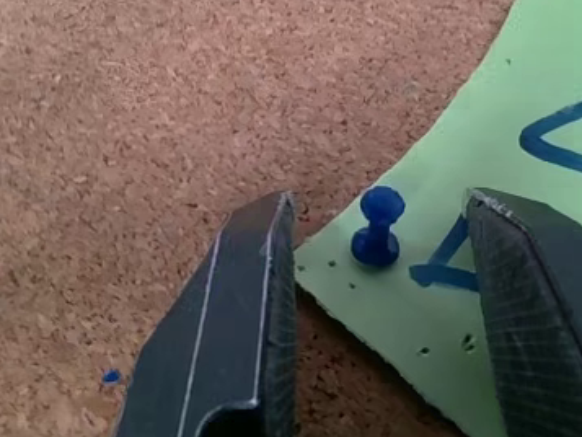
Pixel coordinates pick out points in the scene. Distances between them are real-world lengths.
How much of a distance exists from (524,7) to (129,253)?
9.3 centimetres

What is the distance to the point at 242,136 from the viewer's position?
12.0 cm

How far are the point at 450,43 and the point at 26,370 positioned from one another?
9.8 cm

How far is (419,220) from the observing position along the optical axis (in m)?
0.106

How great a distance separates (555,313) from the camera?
0.212 ft

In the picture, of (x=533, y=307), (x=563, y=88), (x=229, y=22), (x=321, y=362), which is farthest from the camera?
(x=229, y=22)

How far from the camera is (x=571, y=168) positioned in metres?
0.105

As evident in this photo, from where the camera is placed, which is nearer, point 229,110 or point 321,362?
point 321,362

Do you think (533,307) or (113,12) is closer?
(533,307)

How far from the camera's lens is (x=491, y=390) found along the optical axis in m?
0.089

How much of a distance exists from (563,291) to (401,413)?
0.033m

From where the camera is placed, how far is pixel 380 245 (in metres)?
0.100

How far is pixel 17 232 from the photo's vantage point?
0.366 feet

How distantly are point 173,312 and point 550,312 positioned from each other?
0.039 meters

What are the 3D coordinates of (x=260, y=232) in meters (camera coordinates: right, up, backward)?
(-0.004, -0.002, -0.080)

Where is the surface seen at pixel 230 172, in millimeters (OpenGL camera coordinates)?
(-11, 8, -115)

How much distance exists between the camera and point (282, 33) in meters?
0.135

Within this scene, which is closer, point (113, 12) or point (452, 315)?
point (452, 315)

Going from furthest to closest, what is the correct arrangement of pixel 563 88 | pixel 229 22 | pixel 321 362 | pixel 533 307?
pixel 229 22
pixel 563 88
pixel 321 362
pixel 533 307

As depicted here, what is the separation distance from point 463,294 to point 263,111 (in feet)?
0.168

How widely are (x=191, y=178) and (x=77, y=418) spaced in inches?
1.72

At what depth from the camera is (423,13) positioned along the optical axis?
0.134 metres

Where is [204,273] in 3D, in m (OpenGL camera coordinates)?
(-0.010, -0.006, -0.074)
